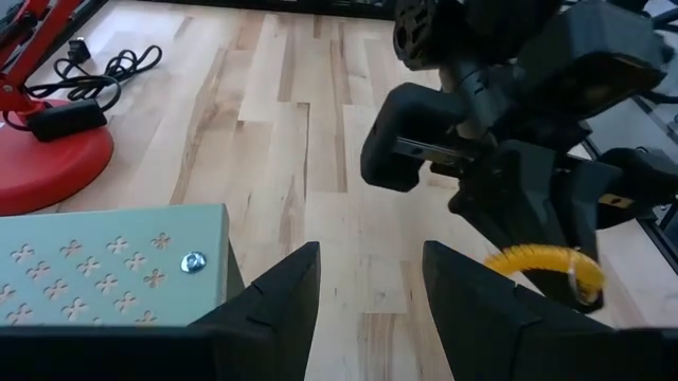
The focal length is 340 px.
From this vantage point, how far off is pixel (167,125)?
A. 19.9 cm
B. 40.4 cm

B.

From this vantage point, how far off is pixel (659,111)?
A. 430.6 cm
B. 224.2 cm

B.

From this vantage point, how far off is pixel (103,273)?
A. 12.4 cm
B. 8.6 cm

A.

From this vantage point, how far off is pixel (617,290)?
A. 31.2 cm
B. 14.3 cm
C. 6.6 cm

A.

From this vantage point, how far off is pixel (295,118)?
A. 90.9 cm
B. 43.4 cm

B.

